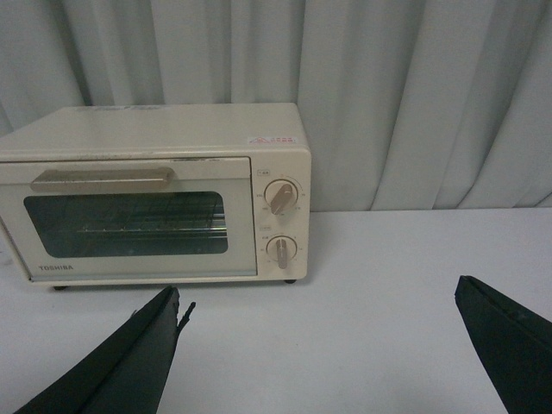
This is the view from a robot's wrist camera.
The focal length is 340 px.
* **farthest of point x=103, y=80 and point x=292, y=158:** point x=103, y=80
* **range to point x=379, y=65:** 0.50 m
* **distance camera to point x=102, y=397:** 0.06 m
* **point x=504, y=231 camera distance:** 0.59 m
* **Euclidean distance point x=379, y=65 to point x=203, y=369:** 0.47 m
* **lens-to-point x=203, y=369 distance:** 0.37 m
